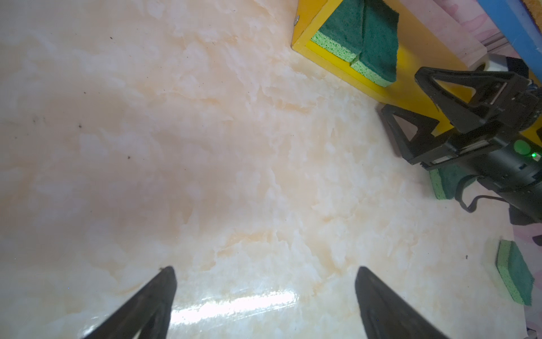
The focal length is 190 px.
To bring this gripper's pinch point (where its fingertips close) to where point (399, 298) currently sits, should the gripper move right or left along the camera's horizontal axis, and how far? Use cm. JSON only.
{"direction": "right", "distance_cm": 5.1}

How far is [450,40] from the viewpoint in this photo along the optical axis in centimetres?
45.6

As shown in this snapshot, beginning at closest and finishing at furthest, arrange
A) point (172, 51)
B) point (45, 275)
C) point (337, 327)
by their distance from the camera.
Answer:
1. point (45, 275)
2. point (172, 51)
3. point (337, 327)

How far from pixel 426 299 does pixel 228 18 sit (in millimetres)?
461

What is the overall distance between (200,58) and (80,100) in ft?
0.34

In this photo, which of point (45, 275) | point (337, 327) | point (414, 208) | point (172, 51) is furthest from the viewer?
point (414, 208)

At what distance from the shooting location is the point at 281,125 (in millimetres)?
222

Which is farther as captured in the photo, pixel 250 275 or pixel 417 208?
pixel 417 208

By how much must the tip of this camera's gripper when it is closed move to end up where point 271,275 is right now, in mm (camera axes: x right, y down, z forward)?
(8, 50, 100)

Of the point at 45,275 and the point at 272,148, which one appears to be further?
the point at 272,148

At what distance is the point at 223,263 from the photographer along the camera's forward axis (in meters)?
0.18

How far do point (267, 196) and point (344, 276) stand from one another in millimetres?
138

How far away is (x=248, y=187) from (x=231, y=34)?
157 millimetres

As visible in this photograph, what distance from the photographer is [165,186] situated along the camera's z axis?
164 mm

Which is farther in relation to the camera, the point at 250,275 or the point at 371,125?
the point at 371,125

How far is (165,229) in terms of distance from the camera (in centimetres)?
16.0

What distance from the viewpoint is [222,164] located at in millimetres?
187

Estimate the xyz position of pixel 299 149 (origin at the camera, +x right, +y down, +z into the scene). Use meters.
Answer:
(0.041, -0.023, 0.228)

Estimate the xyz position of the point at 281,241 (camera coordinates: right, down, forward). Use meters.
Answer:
(0.018, 0.072, 0.203)

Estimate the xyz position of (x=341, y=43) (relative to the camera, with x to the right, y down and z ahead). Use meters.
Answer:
(0.097, -0.147, 0.237)

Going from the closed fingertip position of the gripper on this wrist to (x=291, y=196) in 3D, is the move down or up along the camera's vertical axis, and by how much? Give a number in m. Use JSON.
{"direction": "up", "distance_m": 0.022}

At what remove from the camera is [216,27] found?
202mm

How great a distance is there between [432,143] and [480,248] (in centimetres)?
31.7

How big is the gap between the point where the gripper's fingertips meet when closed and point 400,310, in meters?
0.06

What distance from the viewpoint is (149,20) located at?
17.5 cm

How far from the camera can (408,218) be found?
300 millimetres

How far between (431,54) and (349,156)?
1.019 ft
